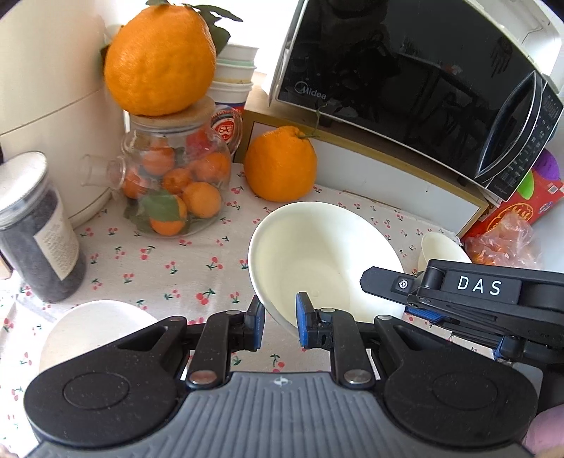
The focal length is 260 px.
The estimated depth of the point at (153,227) from the camera is 25 cm.
The z-distance from the camera to the cherry-print tablecloth at (183,261) is 25 cm.
The estimated depth of the microwave at (416,78) from the camera is 25 cm.
Comparing how far the white plate at (92,331) and the plastic bag at (504,240) are from the camera, the farther is the plastic bag.
In this photo, of the white bowl at (324,261) and the big orange at (159,56), the one closer to the camera is the big orange.
Between the point at (324,186) and the point at (406,126), the one lying at greater depth is the point at (324,186).
The distance separating the white bowl at (324,261) and the white plate at (92,331) is roughly 19 cm.
